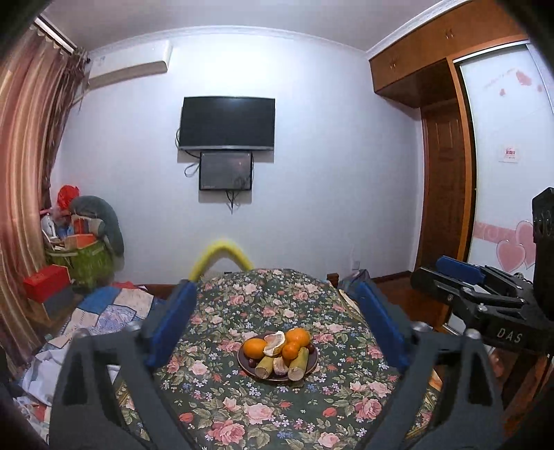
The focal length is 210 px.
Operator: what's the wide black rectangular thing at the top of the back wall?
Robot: It's a flat-screen TV.
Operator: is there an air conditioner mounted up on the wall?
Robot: Yes, there's a white one high on the left side.
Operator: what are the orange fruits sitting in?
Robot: a dark round plate
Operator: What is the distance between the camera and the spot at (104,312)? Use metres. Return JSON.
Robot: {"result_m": 0.68}
